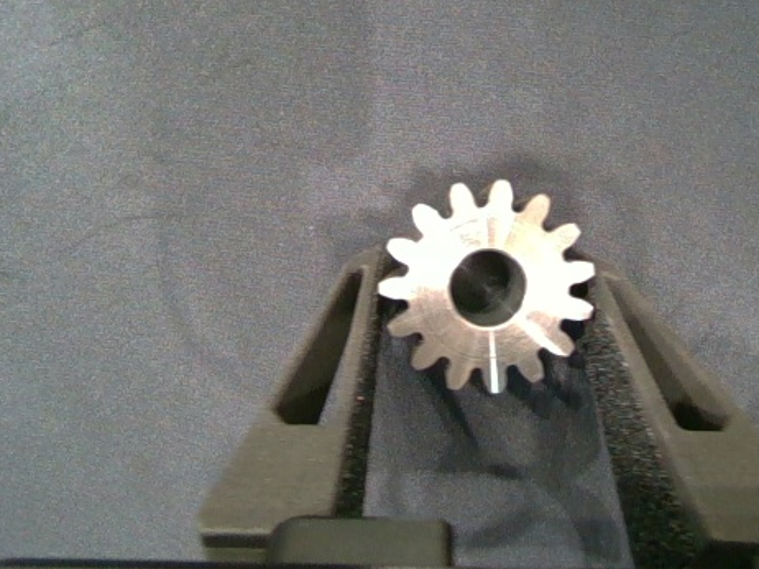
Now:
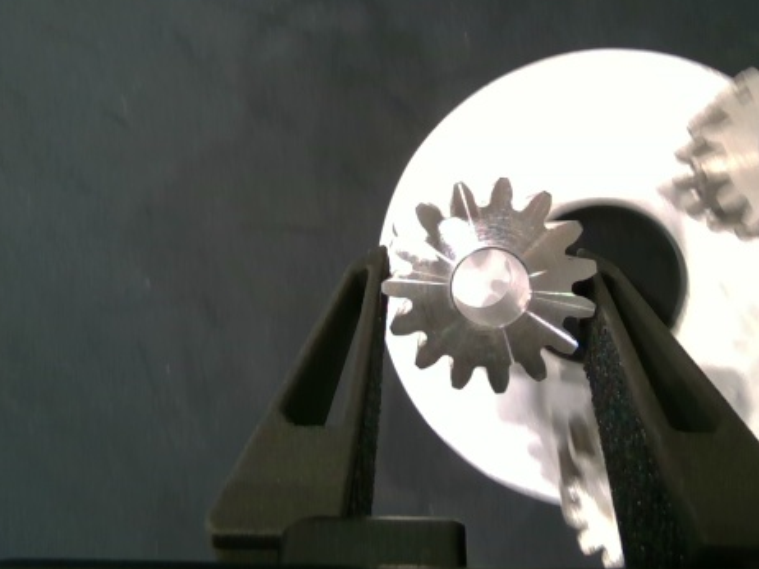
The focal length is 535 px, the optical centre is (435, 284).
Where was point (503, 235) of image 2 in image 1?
moved
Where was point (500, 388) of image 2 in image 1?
moved
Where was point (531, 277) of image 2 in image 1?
moved
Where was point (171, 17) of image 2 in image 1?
out of view
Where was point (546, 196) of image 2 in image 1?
moved
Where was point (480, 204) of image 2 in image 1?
moved
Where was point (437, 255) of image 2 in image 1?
moved
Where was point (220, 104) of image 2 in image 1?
out of view
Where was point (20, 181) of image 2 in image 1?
out of view
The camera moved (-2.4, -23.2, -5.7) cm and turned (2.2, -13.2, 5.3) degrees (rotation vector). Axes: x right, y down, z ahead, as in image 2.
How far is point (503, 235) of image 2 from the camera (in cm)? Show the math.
Match in image 1: it moved, so can't triangulate
Estimated depth ≈ 10.3 cm
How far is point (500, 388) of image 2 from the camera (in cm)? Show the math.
Match in image 1: it moved, so can't triangulate
Estimated depth ≈ 10.5 cm
